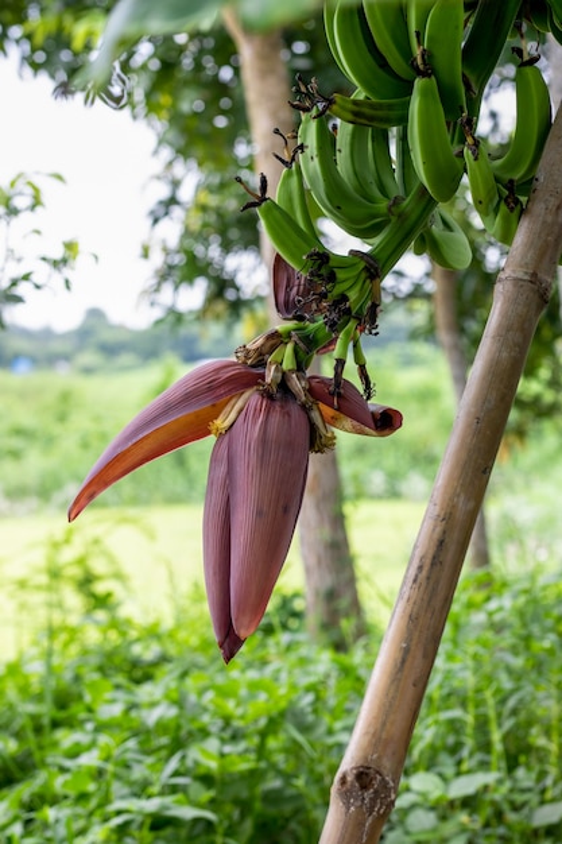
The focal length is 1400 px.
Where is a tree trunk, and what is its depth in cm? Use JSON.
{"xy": [321, 472], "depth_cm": 458.4}
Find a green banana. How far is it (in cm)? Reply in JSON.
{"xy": [431, 142], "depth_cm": 135.4}
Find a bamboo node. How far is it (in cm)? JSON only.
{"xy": [365, 790], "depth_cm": 119.6}
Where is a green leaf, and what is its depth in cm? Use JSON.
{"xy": [471, 784], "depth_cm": 248.1}
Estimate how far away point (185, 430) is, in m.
1.268
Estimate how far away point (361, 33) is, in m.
1.435
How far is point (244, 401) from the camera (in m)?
1.261
